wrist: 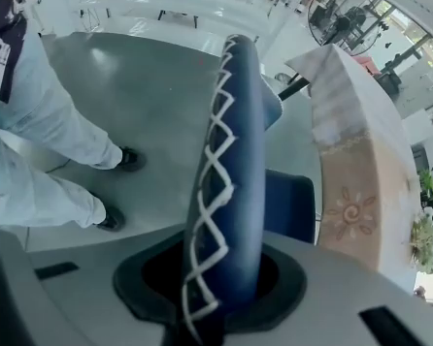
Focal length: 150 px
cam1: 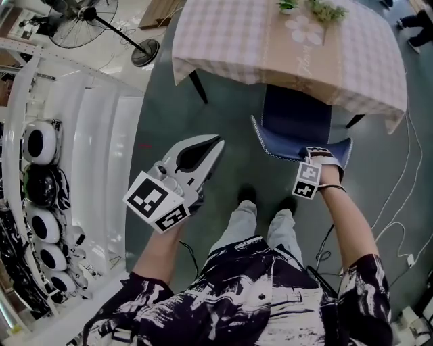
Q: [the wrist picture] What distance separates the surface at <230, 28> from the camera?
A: 57.4 in
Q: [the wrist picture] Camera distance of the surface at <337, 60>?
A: 11.4 in
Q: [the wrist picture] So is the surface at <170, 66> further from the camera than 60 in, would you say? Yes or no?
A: no
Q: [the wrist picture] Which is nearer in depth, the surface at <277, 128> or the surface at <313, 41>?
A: the surface at <277, 128>
